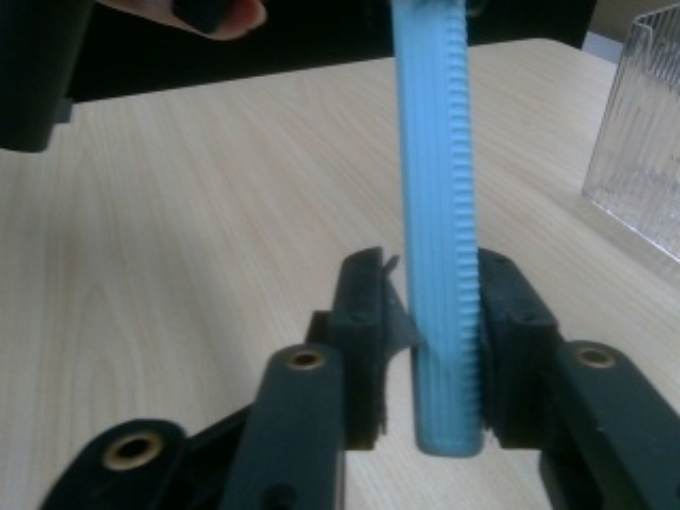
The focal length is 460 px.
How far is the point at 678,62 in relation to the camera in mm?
210

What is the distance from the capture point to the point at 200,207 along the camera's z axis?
285 millimetres

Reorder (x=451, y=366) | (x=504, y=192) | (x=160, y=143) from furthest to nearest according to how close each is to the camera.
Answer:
(x=160, y=143)
(x=504, y=192)
(x=451, y=366)

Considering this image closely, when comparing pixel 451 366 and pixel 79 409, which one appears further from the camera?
pixel 79 409

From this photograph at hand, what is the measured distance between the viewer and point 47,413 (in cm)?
18.6

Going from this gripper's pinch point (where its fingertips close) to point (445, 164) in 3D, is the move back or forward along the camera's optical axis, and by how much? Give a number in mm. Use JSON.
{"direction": "back", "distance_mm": 28}

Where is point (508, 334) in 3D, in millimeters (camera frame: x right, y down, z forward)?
(27, 13, 72)

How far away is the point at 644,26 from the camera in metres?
0.214

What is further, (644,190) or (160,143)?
(160,143)

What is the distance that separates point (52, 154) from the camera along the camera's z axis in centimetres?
33.7

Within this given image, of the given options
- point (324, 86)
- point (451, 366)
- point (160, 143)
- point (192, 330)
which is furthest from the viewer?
point (324, 86)

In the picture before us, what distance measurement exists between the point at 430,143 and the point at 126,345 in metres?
0.177

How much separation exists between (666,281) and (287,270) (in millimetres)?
197

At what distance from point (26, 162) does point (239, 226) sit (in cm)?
17.1

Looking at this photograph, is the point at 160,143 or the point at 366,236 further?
the point at 160,143

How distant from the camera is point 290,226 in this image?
268 mm

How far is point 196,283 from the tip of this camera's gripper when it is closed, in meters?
0.154

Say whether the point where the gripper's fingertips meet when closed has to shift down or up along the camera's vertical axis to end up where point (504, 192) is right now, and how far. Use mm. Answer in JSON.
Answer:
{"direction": "up", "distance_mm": 47}

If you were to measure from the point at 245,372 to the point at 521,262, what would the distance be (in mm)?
150

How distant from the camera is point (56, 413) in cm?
18.6

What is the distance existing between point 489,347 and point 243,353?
145mm

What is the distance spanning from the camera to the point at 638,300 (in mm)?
216

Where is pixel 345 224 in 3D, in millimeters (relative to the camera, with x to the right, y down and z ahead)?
(4, -18, 268)

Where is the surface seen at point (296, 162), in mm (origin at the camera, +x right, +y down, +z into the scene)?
(-29, -63, 320)

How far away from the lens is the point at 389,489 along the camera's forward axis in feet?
0.515

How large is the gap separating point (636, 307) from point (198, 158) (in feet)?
0.928

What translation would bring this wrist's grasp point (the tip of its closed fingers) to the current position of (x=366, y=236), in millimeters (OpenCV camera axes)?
(-4, -17, 147)
